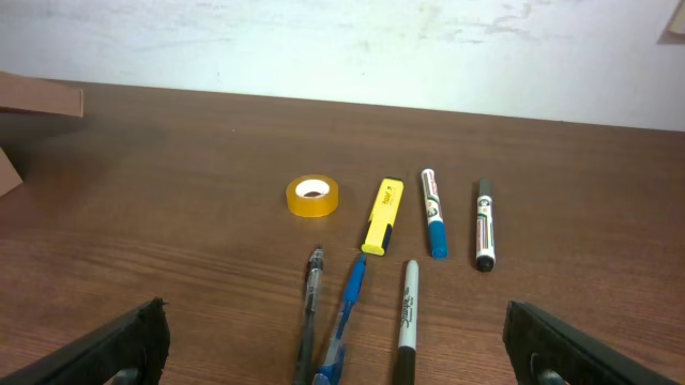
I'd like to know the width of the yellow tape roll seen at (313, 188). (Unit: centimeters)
5.5 centimeters
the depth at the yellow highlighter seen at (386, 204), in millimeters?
365 millimeters
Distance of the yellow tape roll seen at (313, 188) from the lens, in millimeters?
383 millimeters
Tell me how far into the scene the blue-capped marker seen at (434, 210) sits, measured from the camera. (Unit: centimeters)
35.6 centimeters
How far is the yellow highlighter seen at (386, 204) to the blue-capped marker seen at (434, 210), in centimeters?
4.8 centimeters
